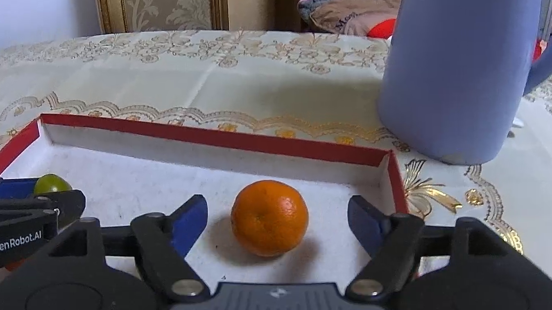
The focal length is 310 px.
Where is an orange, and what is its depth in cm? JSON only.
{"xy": [269, 218], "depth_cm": 16.2}
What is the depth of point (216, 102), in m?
0.32
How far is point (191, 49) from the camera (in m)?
0.45
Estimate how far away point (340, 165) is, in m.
0.21
